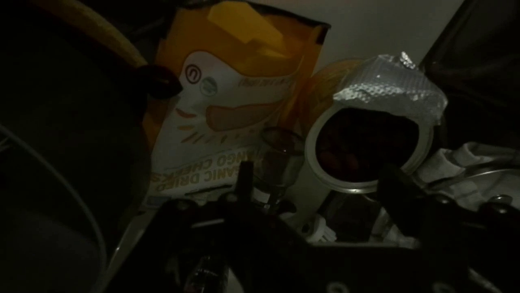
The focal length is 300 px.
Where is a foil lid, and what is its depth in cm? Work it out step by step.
Pixel: (387, 86)
Edge pixels: (350, 74), (445, 95)
Size in pixels = sqrt((445 - 350)**2 + (95 - 74)**2) = 97 px
Real size ~ 6.1 cm
Depth = focal length * real size / size in pixels = 300 * 6.1 / 97 = 18.9 cm
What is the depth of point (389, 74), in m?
0.187
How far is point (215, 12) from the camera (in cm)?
17.4
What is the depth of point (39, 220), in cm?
23.8
